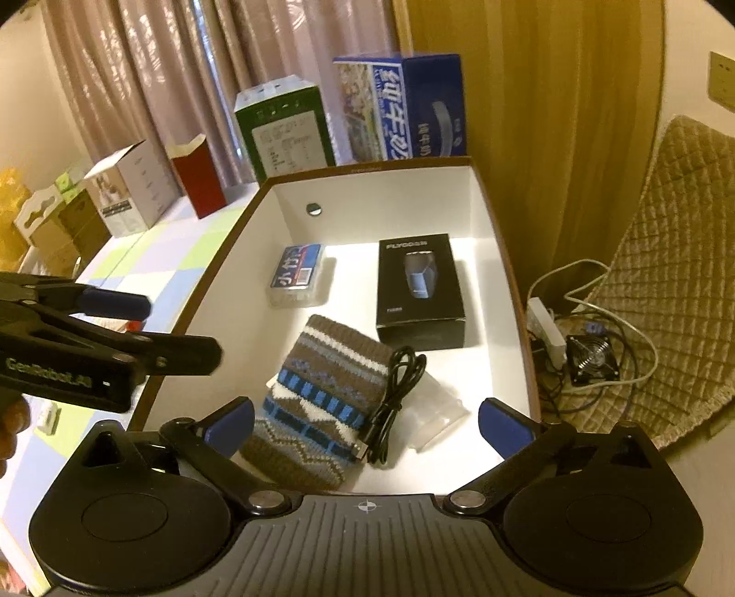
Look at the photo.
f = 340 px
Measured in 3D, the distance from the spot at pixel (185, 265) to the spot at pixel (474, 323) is 18 in.
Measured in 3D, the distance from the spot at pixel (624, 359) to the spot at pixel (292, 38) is 60 in.
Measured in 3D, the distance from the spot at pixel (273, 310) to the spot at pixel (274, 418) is 7 in.
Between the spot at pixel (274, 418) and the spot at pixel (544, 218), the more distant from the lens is the spot at pixel (544, 218).
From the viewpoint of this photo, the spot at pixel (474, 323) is 13 in away.
